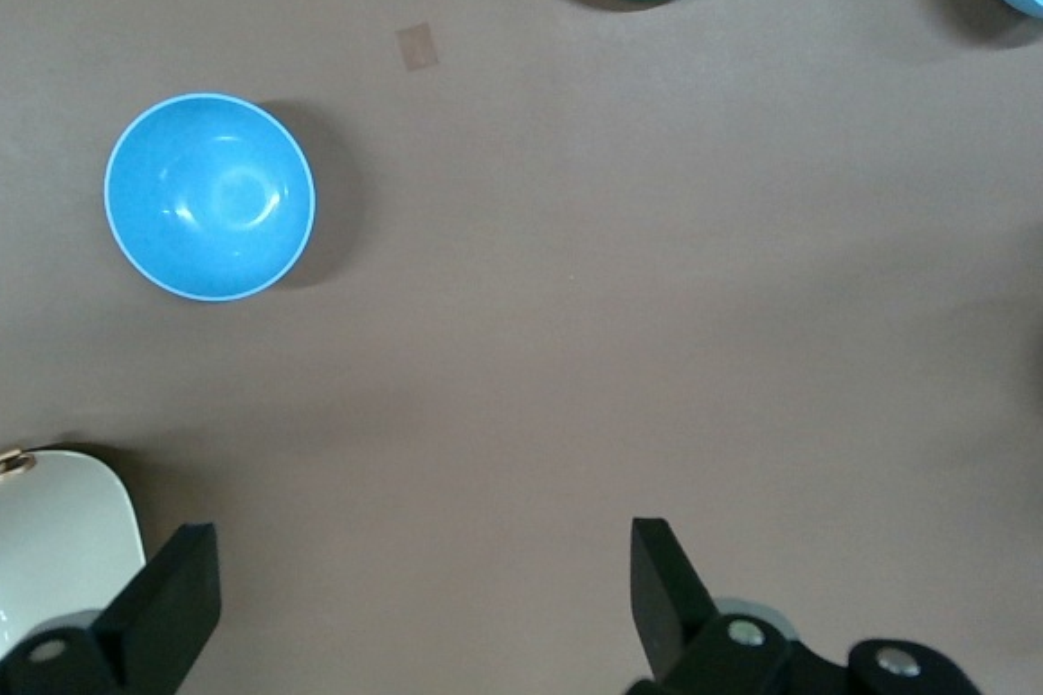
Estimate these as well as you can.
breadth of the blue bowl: 137 mm
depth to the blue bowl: 493 mm
